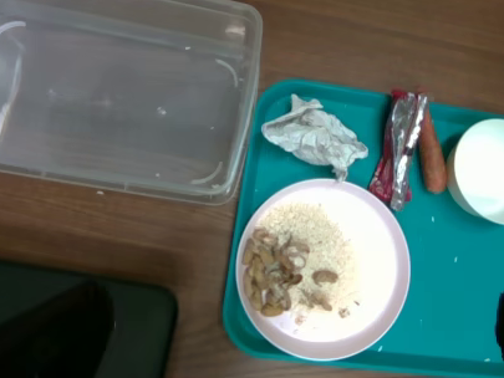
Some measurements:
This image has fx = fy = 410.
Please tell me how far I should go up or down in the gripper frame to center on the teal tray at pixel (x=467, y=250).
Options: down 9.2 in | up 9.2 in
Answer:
down 9.2 in
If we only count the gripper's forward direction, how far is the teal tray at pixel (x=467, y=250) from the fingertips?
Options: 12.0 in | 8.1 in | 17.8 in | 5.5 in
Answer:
12.0 in
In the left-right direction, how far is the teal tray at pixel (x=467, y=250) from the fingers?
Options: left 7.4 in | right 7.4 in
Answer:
right 7.4 in
